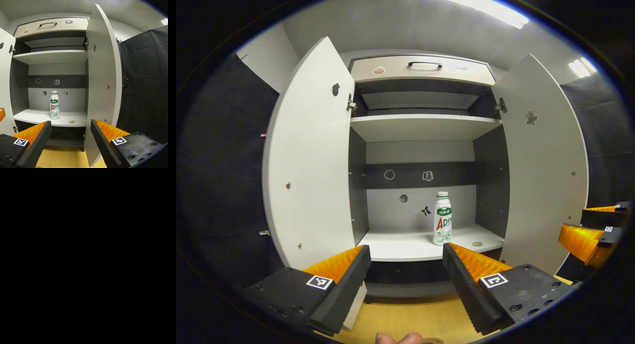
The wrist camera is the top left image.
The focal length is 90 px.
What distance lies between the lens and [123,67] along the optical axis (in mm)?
1148

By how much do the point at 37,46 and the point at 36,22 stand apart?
276 millimetres

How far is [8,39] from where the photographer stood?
0.280 metres

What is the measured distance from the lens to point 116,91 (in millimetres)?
171

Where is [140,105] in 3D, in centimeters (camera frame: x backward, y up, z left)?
(-85.1, -28.8, -70.2)

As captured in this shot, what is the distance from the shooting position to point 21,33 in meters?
0.350

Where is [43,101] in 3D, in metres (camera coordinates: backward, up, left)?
(-0.680, -0.179, 0.358)

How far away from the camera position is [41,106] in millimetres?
677

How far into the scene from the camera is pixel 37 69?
667mm

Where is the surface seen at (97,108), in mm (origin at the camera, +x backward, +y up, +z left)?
(-281, -93, -49)

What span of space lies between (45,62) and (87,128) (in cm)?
63.2

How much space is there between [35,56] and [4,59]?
8.32 inches

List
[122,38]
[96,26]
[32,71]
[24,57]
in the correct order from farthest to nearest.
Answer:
[122,38] > [32,71] > [24,57] > [96,26]

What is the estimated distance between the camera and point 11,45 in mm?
320

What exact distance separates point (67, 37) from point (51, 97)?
481 millimetres

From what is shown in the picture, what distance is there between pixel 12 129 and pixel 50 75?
586 millimetres

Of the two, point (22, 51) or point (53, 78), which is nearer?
point (22, 51)

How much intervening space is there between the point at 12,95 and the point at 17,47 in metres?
0.384

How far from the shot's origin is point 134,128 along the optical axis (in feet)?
2.750

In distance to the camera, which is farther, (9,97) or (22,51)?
(22,51)

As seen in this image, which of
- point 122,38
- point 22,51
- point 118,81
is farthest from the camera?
point 122,38

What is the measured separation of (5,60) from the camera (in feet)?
1.000

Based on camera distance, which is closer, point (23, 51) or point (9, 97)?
point (9, 97)
